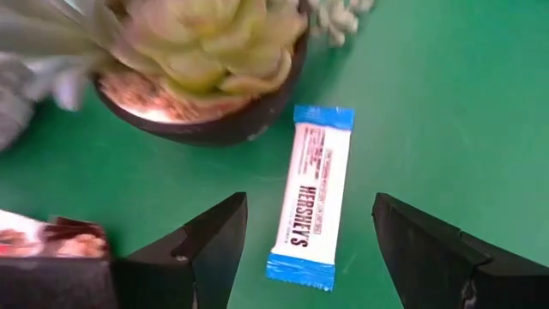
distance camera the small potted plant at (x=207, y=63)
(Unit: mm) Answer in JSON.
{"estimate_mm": 96}
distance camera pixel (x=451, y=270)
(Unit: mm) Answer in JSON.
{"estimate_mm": 62}
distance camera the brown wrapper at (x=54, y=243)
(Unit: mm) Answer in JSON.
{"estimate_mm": 137}
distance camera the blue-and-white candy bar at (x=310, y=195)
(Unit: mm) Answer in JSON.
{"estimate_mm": 143}
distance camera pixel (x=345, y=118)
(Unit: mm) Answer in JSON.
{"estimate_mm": 156}
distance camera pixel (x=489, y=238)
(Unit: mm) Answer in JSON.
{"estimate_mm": 136}
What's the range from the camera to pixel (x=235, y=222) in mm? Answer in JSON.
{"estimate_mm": 88}
